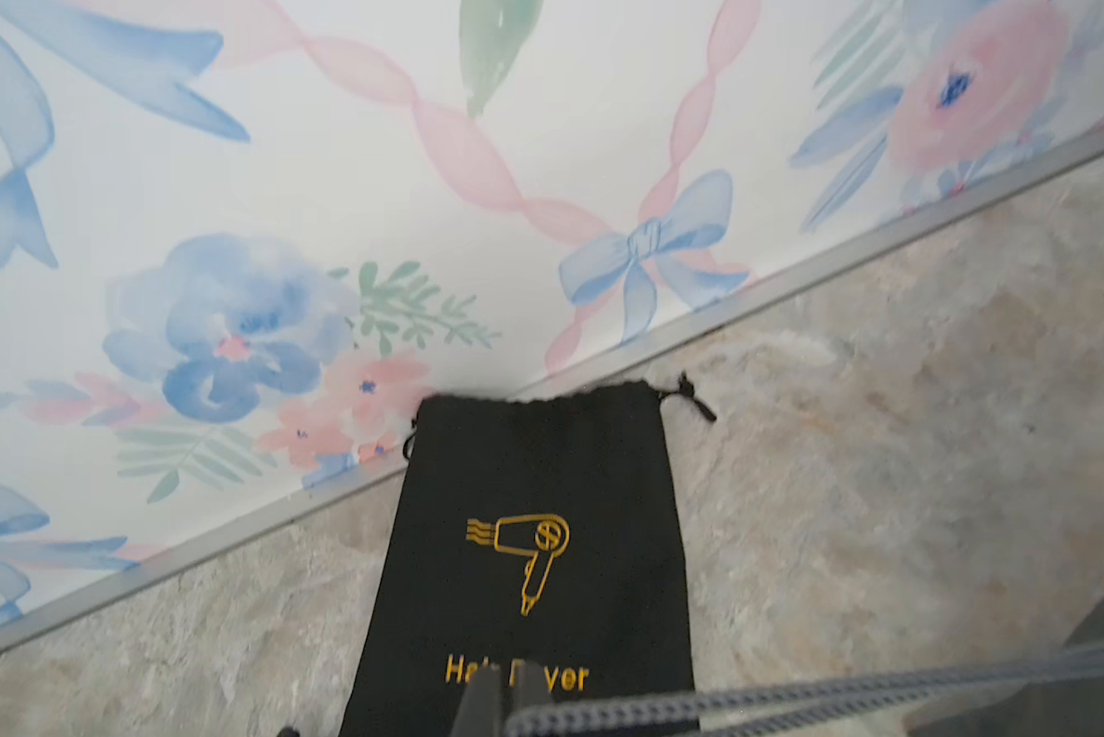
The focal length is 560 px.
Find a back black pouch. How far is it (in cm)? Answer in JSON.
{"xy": [536, 544], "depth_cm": 38.1}
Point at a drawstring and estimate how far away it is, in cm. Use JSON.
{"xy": [685, 385], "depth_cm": 42.0}
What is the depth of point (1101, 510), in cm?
31.0
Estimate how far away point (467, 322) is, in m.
0.42
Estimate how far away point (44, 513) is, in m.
0.42
